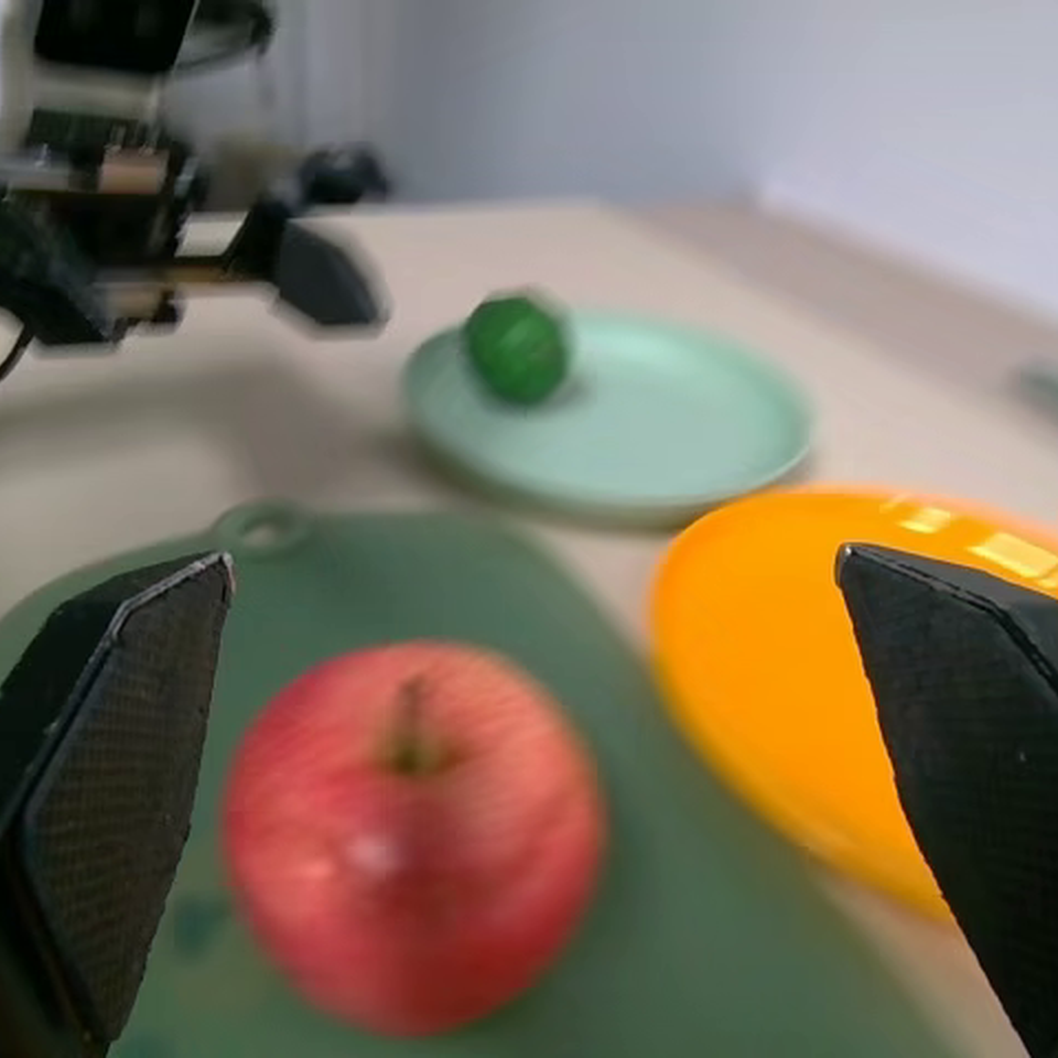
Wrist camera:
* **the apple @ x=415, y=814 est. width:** 76 mm
